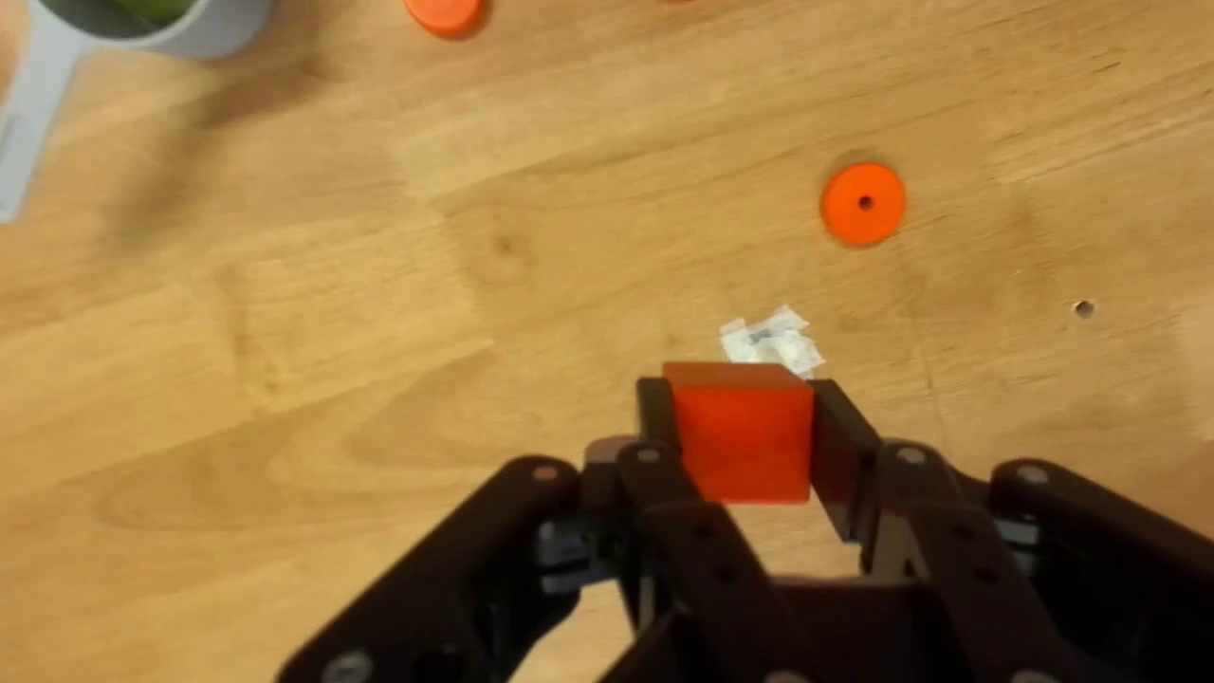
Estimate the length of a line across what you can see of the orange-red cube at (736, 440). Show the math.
Real size ≈ 3.6 cm
Opposite edges: (736, 503), (738, 363)
Size in the image = √((738 - 736)² + (503 - 363)²) = 140 px
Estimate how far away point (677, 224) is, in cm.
33.6
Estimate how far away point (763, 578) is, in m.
0.09
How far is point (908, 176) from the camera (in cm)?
32.9
